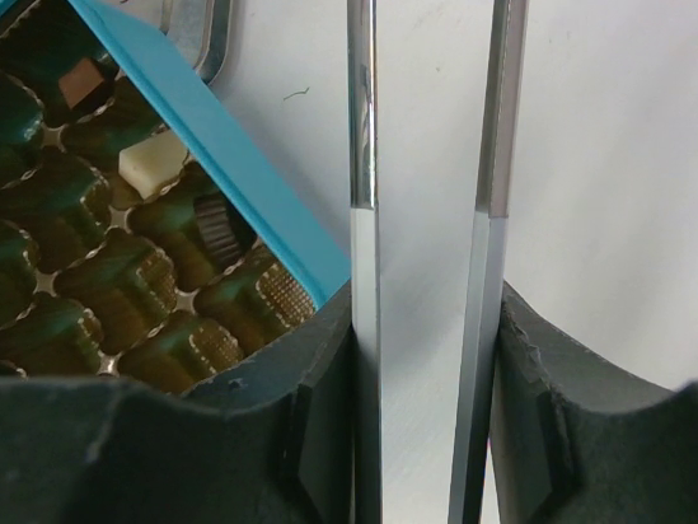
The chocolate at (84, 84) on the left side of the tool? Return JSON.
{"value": true}
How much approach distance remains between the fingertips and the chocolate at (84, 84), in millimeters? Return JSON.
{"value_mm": 107}
